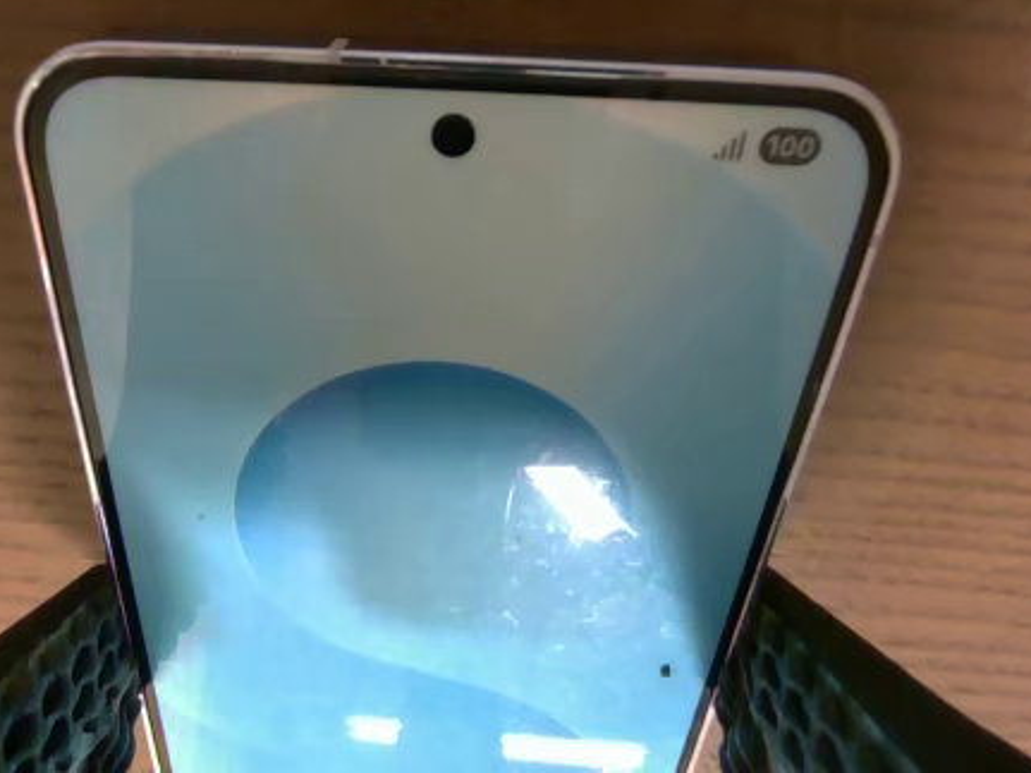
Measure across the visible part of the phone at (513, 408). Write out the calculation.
Actual span ≈ 7.2 cm
Edge pixels: (72, 408), (819, 408)
Span in the image = 819 - 72 = 747 px
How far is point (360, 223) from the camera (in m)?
0.066
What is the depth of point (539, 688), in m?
0.092
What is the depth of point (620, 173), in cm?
6.3
